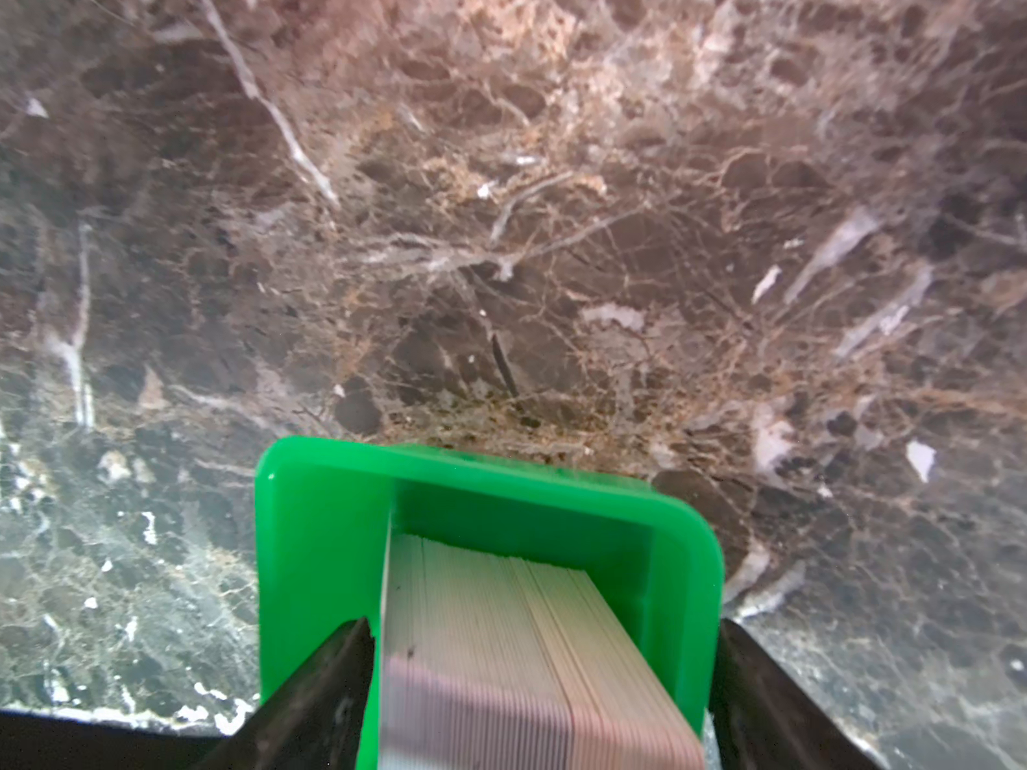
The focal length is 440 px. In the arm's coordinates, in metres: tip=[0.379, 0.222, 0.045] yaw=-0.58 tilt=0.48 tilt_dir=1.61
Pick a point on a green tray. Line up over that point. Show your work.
Green tray: pixel (307, 482)
Going straight down, the gripper lands at: (530, 645)
Offset right in the image ≈ -0.050 m
Offset up in the image ≈ 0.032 m
Image right, in the arm's axes = (cos(yaw), sin(yaw)) = (cos(-0.58), sin(-0.58)) = (0.836, -0.548)
Image up, in the arm's axes = (-sin(yaw), cos(yaw)) = (0.548, 0.836)
Move = offset right × image right + offset up × image up = -0.050 × (0.836, -0.548) + 0.032 × (0.548, 0.836) = (-0.024, 0.054) m
Target = tip + move = (0.379, 0.222) + (-0.024, 0.054) = (0.355, 0.276) m
Length of the move = √((-0.024)² + 0.054²) = 0.059 m
Lined up already (within 0.02 m)? 0.059 ≥ 0.02, so no
